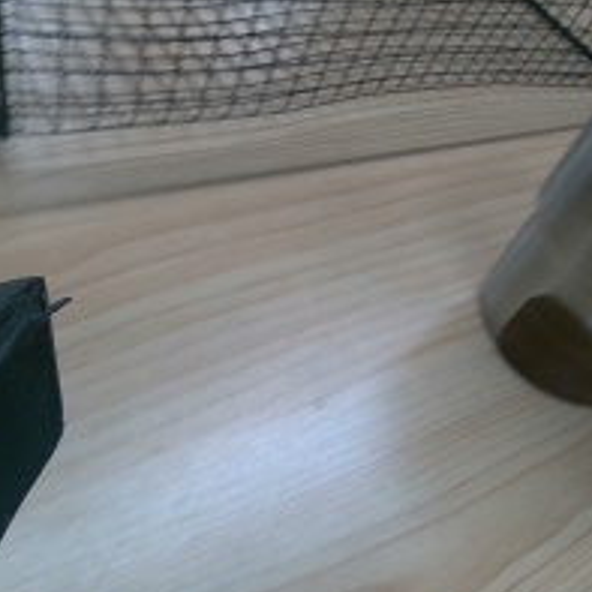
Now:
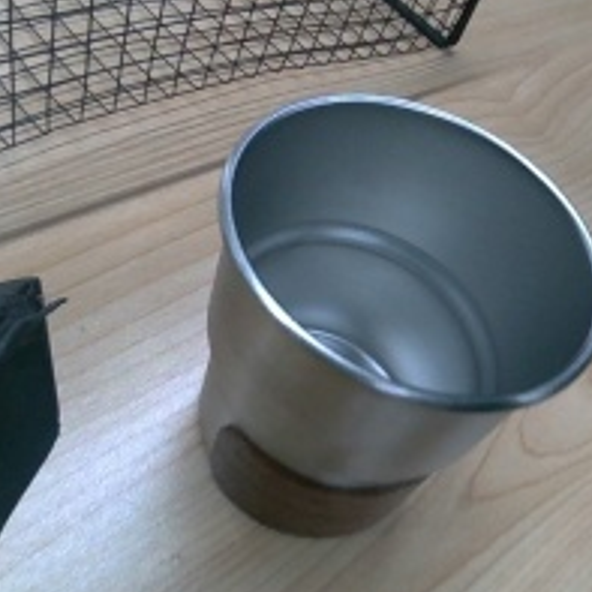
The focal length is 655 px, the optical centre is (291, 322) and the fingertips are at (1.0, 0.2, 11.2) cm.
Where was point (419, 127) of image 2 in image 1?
out of view
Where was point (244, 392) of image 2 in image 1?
[583, 253]
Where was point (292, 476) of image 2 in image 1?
out of view
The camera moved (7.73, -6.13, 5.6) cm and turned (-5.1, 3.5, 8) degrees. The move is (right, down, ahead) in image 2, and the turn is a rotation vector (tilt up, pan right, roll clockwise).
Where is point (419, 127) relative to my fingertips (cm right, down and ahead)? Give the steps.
Same point in image 1: out of view, so can't triangulate
Depth ≈ 15.4 cm
Right of the camera = (x - centre x) * depth / focal length = (419 - 291) * 15.4 / 655 = 3.0 cm
Down from the camera = (y - centre y) * depth / focal length = (127 - 322) * 15.4 / 655 = -4.6 cm
From the fingertips = (right, down, depth) - fingertips = (3.0, -4.6, 15.4) - (1.0, 0.2, 11.2) = (2.0, -4.8, 4.2) cm
Between the fingers? no
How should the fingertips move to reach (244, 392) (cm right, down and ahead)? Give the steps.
Same point in image 1: (583, 253)
Lens distortion: small
Corrected for the turn = (583, 253) rotated by (5.1, -3.5, -8) degrees = (524, 159)
Disparity in x = 524 - 244 = 280 px
Pixels from centre = 524 - 291 = 233 px
Depth = (focal length * move right - pixels from centre * move ahead) / disparity = (655 * 7.73 - 233 * 5.6) / 280 = (5063.15 - 1304.8) / 280 = 3758.35 / 280 = 13.4 cm
Right of the camera = (x - centre x) * depth / focal length = (244 - 291) * 13.4 / 655 = -1.0 cm
Down from the camera = (y - centre y) * depth / focal length = (392 - 322) * 13.4 / 655 = 1.4 cm
From the fingertips = (right, down, depth) - fingertips = (-1.0, 1.4, 13.4) - (1.0, 0.2, 11.2) = (-2.0, 1.2, 2.2) cm
Between the fingers? no
